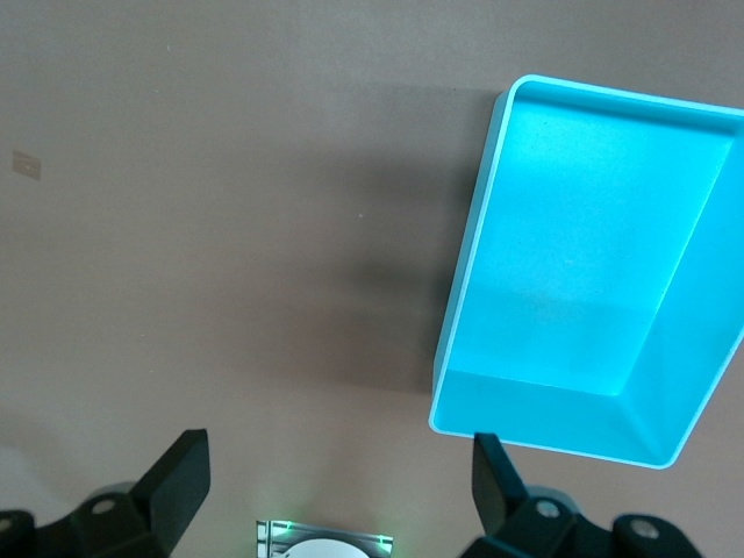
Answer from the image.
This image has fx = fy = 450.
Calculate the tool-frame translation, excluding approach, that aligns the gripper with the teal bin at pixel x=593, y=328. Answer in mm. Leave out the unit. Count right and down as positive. 252, 29
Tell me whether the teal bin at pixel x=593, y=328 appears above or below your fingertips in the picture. above
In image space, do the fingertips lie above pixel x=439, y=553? yes
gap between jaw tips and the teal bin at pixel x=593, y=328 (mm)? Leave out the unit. 407
